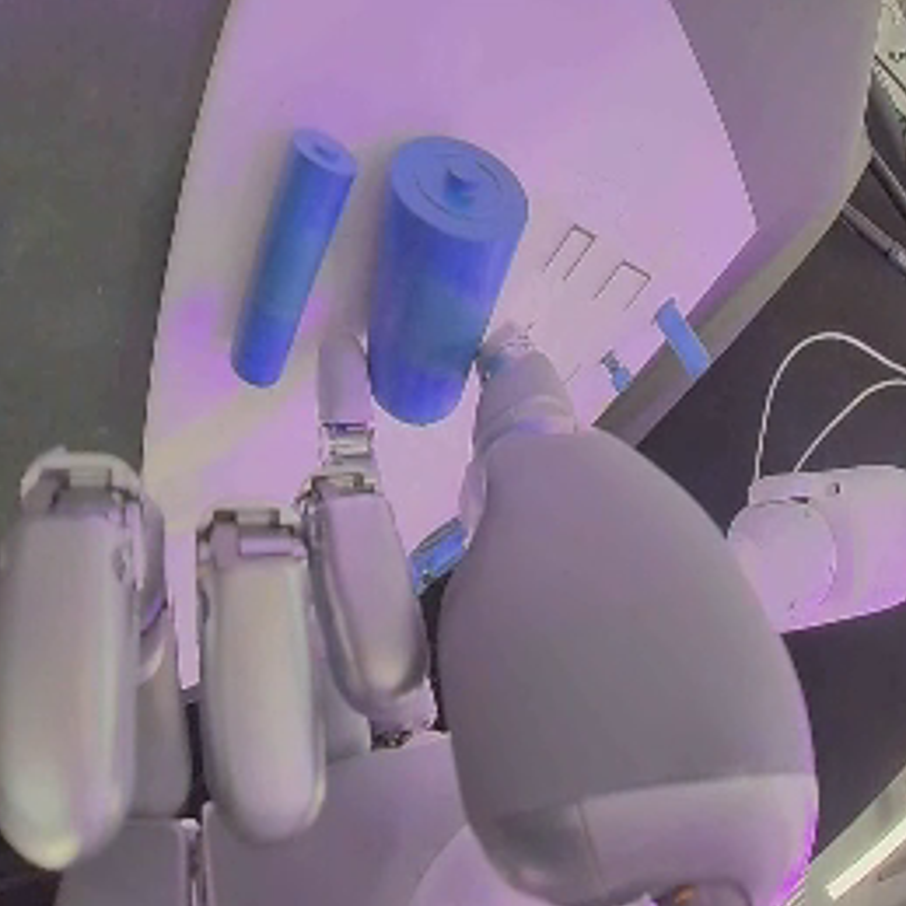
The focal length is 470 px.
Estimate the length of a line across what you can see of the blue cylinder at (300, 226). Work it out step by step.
Real span ≈ 5.3 cm
Opposite edges: (249, 382), (330, 137)
Span in pixels = √((330 − 249)² + (382 − 137)²) = 258 px
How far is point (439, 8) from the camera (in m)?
0.083
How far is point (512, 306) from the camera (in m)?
0.168
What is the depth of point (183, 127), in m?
0.076
